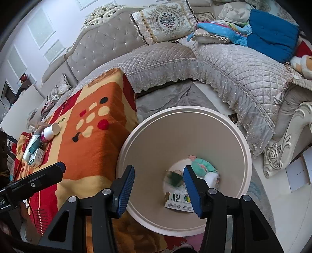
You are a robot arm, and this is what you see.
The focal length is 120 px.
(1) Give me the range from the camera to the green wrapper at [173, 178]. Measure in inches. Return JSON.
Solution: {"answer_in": 16.1}
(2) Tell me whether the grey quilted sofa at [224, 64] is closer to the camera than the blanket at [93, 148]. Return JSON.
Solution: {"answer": false}
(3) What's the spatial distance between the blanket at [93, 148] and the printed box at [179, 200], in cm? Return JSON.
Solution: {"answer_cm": 28.5}
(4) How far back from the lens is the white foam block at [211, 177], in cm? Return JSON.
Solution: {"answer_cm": 33.2}
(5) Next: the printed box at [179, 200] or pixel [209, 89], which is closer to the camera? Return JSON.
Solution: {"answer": "printed box at [179, 200]"}
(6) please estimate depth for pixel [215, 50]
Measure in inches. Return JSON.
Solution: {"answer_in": 21.9}
